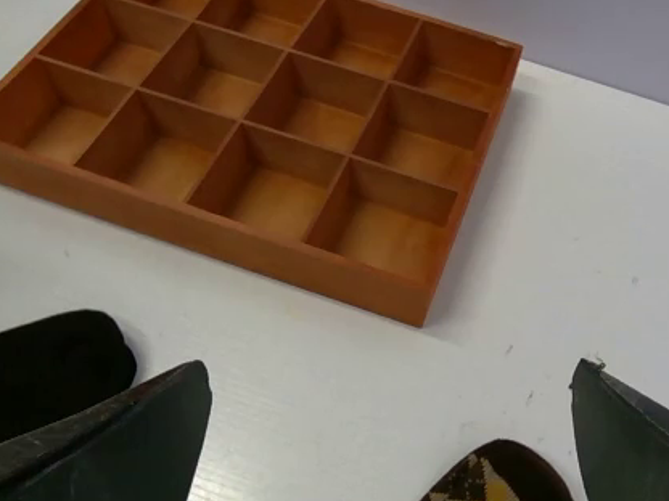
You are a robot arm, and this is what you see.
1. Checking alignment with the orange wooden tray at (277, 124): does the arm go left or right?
Left
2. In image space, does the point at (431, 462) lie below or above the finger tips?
Below
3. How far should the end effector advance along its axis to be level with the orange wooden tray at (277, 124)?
34.9 centimetres
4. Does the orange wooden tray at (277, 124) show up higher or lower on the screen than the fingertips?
Higher
